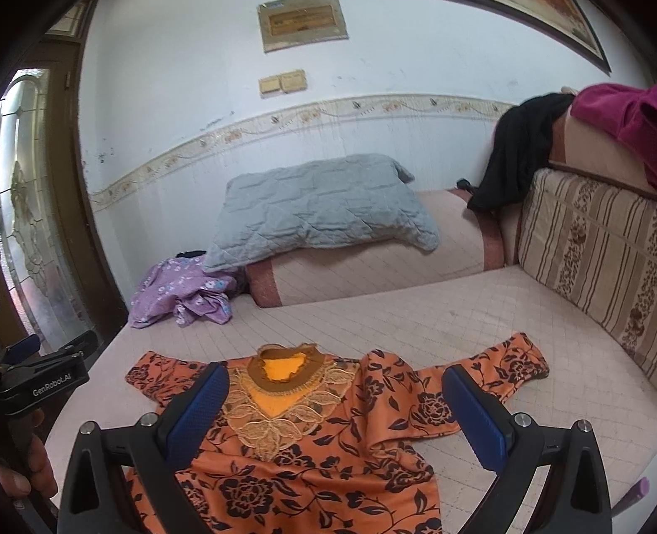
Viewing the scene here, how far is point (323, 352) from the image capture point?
1.582ft

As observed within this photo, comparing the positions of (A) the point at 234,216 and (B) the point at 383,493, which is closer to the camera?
(B) the point at 383,493

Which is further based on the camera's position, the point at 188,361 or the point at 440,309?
the point at 440,309

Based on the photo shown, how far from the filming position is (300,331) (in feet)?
1.874

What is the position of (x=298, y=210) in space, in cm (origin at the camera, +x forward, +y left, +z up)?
(63.6, 7.7, 14.2)

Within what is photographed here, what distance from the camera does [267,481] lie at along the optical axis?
0.756 ft

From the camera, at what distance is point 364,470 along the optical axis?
0.237 m

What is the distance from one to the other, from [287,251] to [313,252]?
70 millimetres

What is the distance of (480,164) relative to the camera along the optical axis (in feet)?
2.796

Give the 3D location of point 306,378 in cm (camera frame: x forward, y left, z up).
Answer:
(40.9, 3.9, -18.9)

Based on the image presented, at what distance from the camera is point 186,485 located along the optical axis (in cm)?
21.0

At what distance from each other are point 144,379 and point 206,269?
34.1 cm

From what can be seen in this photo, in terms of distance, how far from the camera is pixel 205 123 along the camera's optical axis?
80.8 cm

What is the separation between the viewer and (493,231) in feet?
2.215

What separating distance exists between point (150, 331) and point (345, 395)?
24.91 inches

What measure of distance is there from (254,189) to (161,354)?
21.45 inches

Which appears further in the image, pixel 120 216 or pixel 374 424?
pixel 120 216
